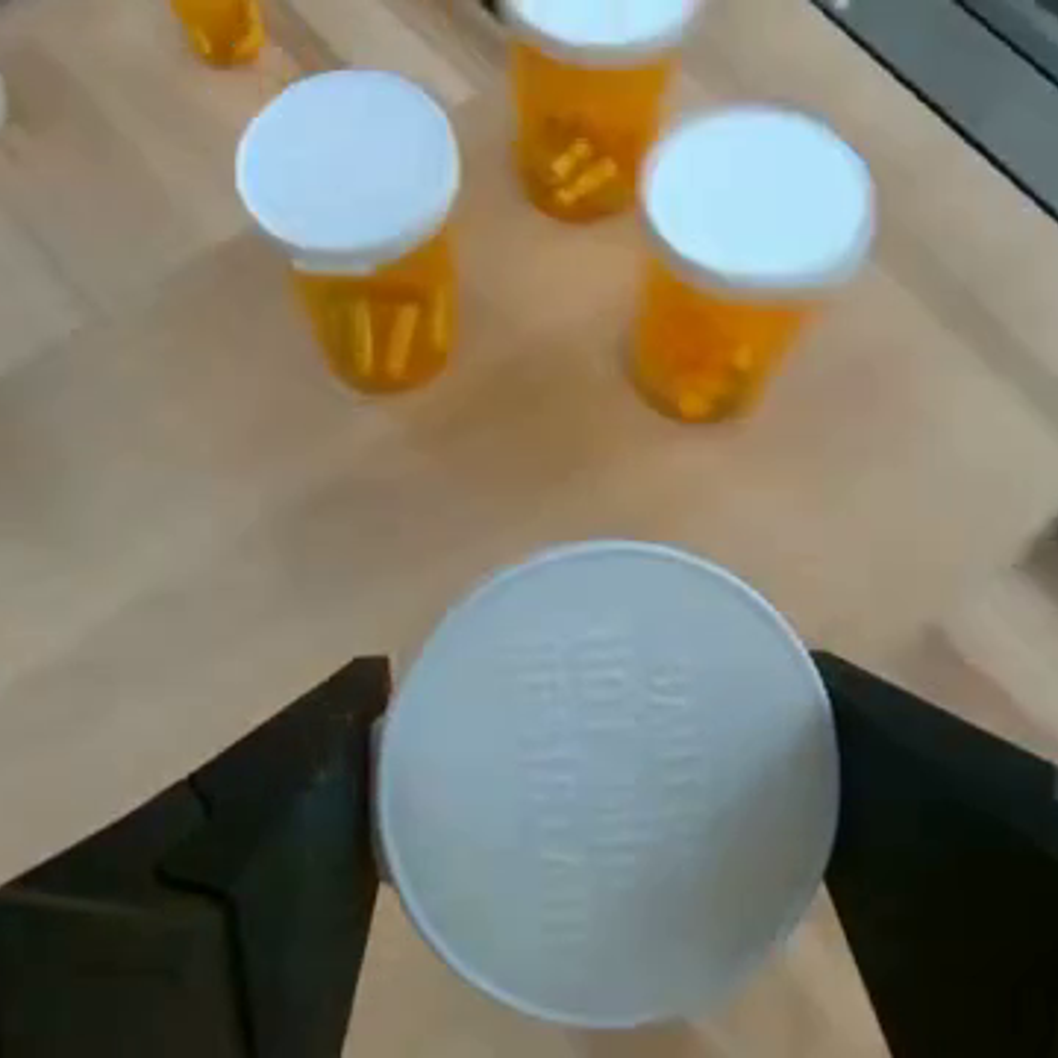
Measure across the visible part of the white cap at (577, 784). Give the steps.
Actual span ≈ 4.4 cm
Edge pixels: (377, 784), (836, 784)
Span in the image = 836 - 377 = 459 px
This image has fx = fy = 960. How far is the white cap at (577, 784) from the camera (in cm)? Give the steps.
Distance = focal length × actual span / span in the image = 960 × 4.4 / 459 = 9.2 cm
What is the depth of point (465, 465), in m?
0.24
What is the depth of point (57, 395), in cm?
24.7
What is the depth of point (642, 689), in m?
0.09
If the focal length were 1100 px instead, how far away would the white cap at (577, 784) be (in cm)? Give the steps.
Distance = focal length × actual span / span in the image = 1100 × 4.4 / 459 = 10.5 cm
